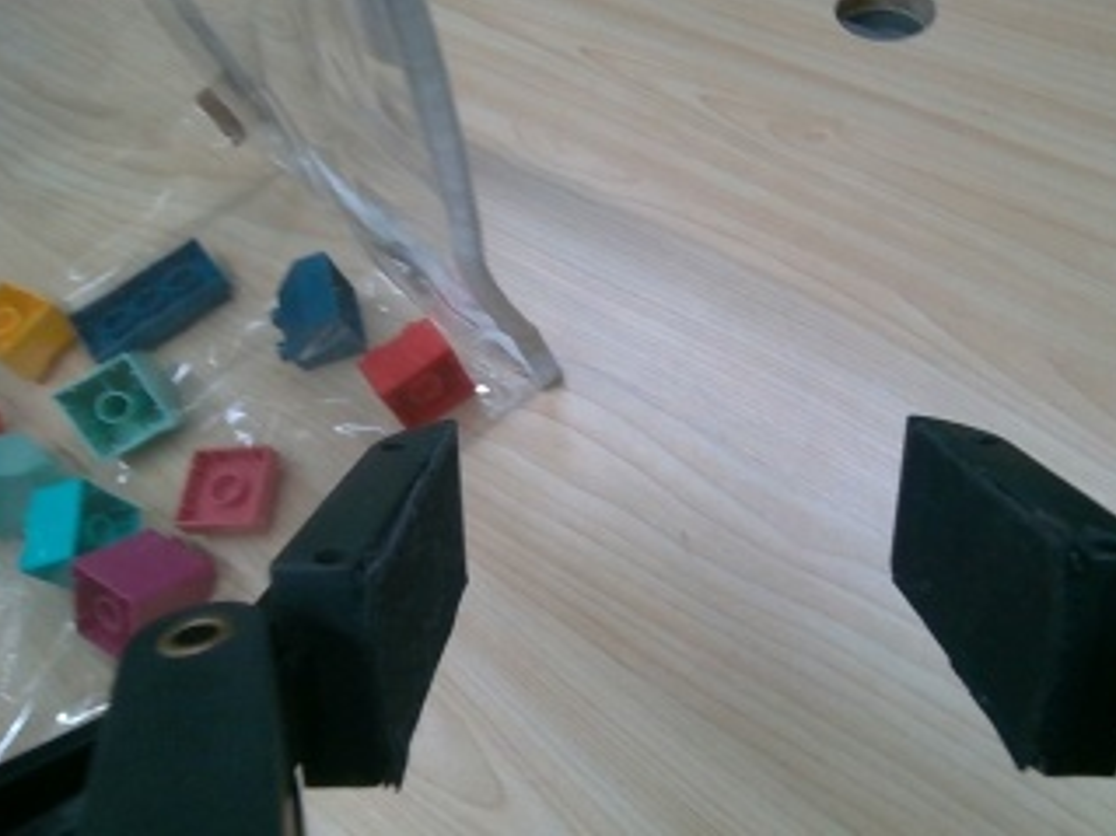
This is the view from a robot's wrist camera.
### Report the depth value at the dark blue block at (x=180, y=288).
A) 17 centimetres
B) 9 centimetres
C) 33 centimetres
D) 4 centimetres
C) 33 centimetres

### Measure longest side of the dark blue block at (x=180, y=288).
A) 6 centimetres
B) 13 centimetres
A) 6 centimetres

